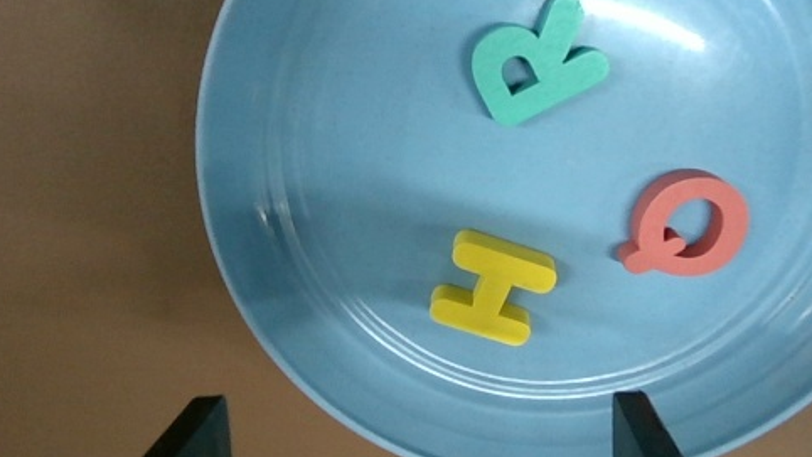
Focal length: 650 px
* **fingertip-to-blue plate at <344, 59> displacement (inches; positive means left and up and forward):** [1, 3, 1]
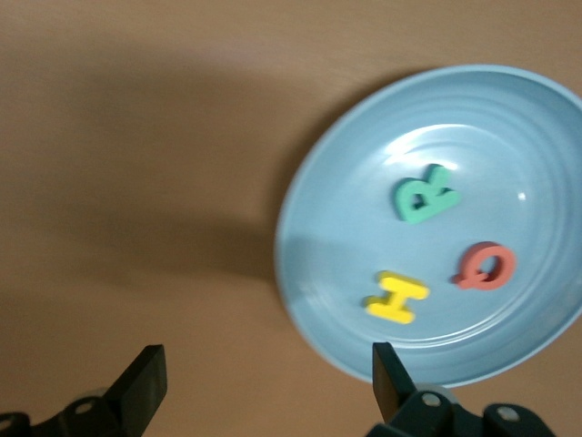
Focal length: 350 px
* **fingertip-to-blue plate at <318, 264> displacement (inches; count left and up and forward as positive):** [-1, 1, 2]
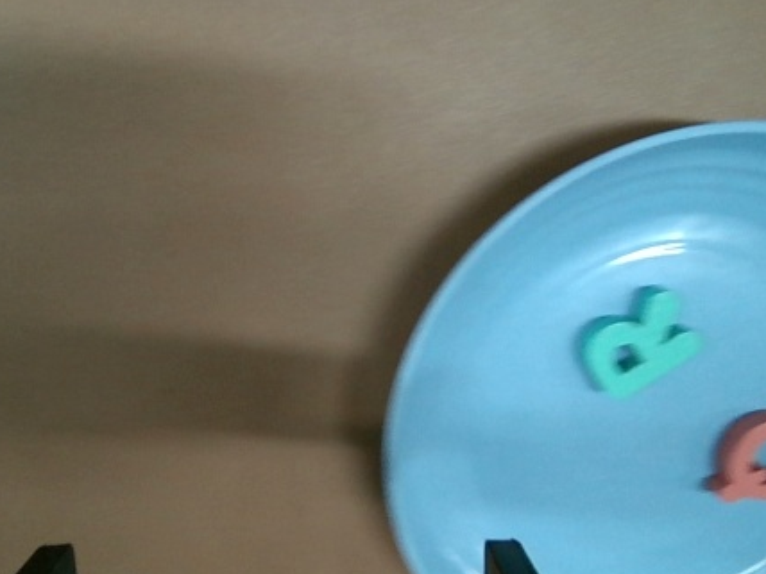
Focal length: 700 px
* **fingertip-to-blue plate at <503, 333> displacement (inches; use signs: + is left and up and forward):** [-3, 2, 3]
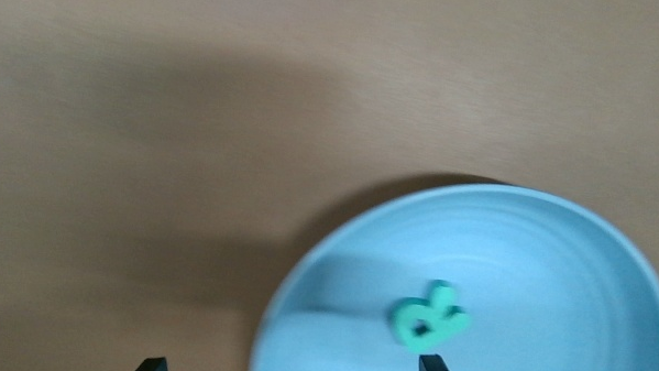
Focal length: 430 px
* **fingertip-to-blue plate at <562, 260> displacement (inches; positive means left and up and forward):** [-5, 1, 2]
